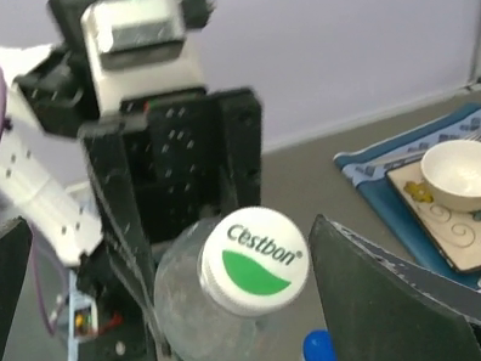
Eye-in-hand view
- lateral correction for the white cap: right by 2.6 cm
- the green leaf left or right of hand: right
